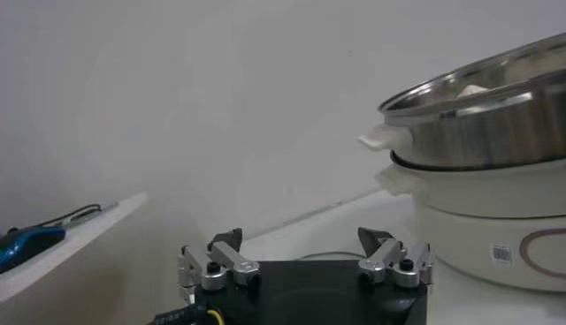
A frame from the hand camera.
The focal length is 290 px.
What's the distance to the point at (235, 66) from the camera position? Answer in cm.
63.3 cm
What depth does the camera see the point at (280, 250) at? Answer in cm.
59.3 cm
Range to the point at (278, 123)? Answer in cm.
66.3 cm
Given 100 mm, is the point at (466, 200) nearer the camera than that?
No
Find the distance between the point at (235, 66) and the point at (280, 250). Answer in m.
0.403 m
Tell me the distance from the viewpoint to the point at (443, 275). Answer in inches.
14.4 in
